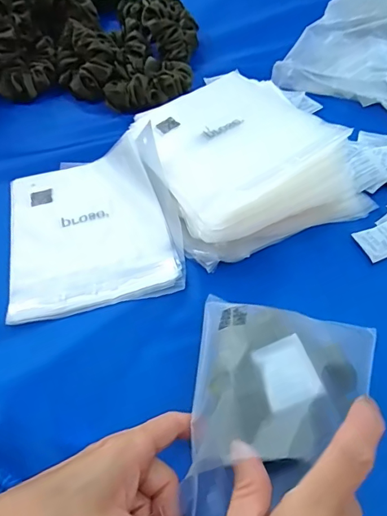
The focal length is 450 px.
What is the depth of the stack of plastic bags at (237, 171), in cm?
43.9
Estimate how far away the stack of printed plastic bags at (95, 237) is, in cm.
40.9
